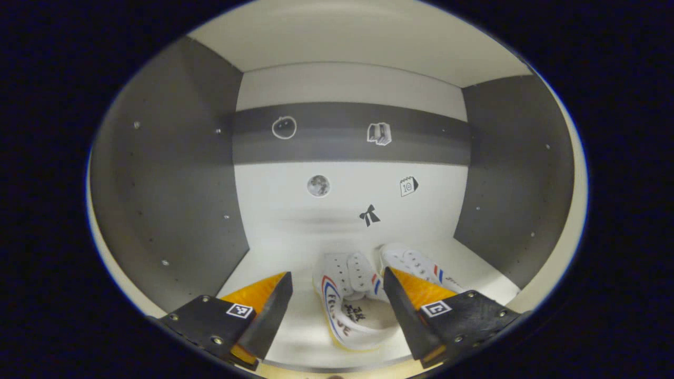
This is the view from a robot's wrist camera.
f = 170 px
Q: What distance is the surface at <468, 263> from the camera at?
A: 9.3 inches
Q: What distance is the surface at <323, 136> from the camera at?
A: 10.6 inches
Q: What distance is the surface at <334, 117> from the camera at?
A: 10.3 inches
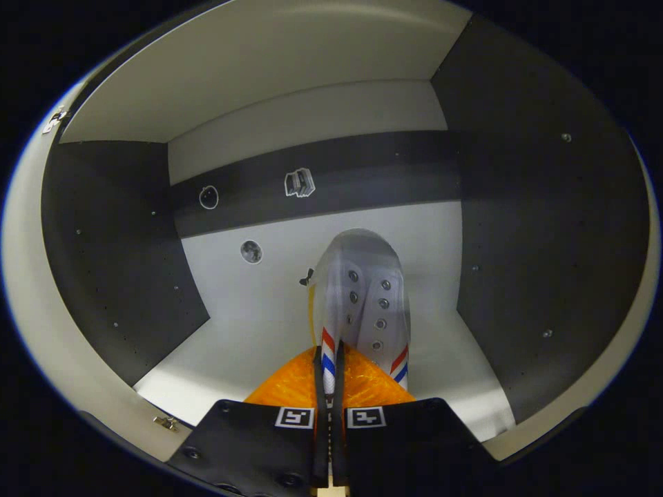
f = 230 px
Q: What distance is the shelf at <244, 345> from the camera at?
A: 12.3 inches
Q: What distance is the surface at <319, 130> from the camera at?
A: 10.7 inches
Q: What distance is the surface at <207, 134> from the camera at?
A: 11.3 inches
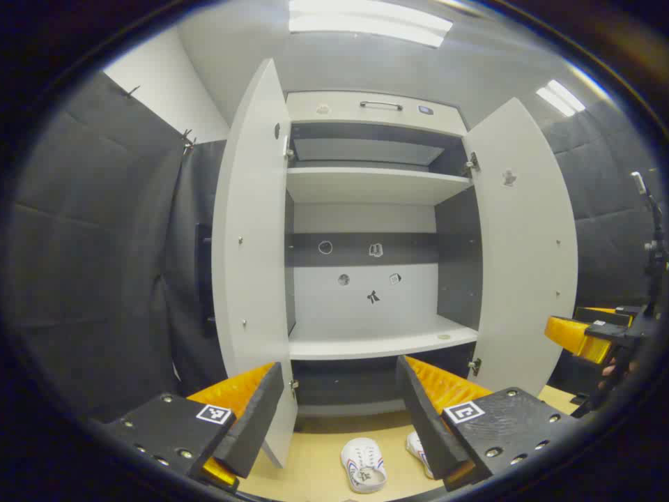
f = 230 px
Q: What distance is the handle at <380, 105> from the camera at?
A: 20.4 inches
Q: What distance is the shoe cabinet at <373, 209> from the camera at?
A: 29.0 inches
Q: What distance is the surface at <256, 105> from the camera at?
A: 9.1 inches
